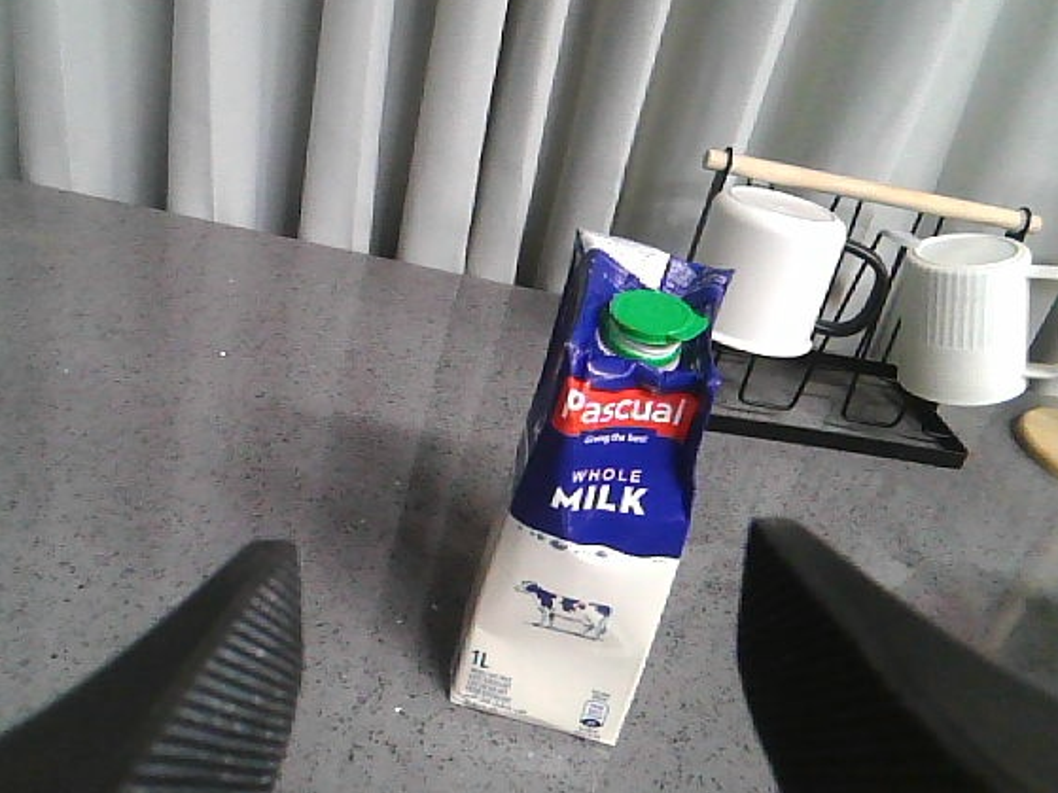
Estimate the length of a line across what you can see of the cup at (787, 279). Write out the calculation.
Actual size ≈ 12.8 cm
Edge pixels: (697, 250), (878, 310)
Size in the image = √((878 - 697)² + (310 - 250)²) = 191 px
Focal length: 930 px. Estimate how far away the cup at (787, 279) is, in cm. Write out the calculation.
Distance = focal length × actual size / size in the image = 930 × 12.8 / 191 = 62.3 cm
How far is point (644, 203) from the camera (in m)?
0.78
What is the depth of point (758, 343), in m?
0.60
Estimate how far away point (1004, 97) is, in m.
0.72
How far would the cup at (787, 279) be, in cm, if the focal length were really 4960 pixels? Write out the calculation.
Distance = focal length × actual size / size in the image = 4960 × 12.8 / 191 = 332.4 cm
